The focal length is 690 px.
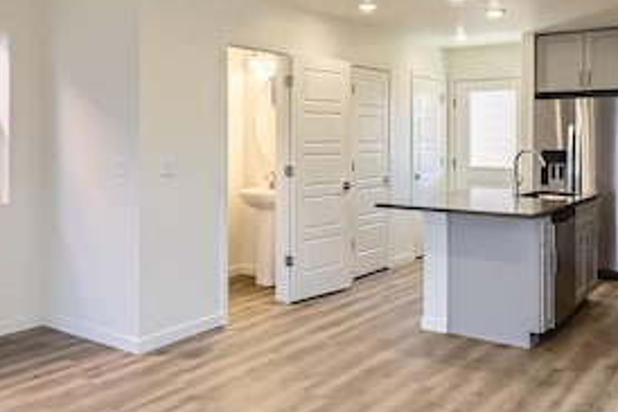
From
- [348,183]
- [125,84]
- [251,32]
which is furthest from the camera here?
[348,183]

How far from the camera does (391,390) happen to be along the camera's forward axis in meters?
3.85

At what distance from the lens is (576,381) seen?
13.2ft

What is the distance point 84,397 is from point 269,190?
3001 millimetres

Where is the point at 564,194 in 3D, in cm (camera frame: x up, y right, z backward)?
(12, 207, -580)

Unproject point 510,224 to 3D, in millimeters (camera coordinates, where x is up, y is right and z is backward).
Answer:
(-97, 1286, -4583)

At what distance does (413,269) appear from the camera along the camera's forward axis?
7070 mm

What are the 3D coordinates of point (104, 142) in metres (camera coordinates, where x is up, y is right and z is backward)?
(0.42, -1.33, -4.39)

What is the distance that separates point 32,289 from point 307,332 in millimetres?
1940

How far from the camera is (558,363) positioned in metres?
4.33

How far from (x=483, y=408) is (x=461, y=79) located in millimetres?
5261

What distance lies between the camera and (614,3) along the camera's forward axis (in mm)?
5460

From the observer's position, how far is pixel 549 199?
534cm

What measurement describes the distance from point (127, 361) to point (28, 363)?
22.8 inches

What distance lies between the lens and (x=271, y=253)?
20.8 feet

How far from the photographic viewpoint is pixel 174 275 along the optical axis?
4.57 metres

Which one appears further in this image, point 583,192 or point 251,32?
point 583,192

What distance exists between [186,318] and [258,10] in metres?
2.30

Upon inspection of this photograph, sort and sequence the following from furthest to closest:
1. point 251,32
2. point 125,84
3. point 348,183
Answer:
point 348,183 > point 251,32 > point 125,84

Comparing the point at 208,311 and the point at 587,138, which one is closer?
the point at 208,311

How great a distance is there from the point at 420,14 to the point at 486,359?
9.62 ft

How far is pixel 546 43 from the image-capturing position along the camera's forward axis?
697 centimetres

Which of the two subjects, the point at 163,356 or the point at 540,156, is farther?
the point at 540,156
